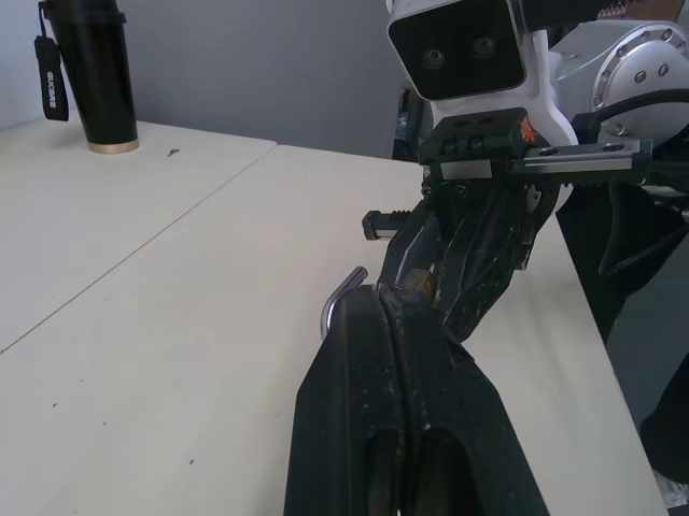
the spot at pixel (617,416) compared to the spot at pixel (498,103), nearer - the spot at pixel (498,103)
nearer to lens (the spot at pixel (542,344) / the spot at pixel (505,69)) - the spot at pixel (505,69)
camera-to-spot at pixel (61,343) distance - 0.260 m
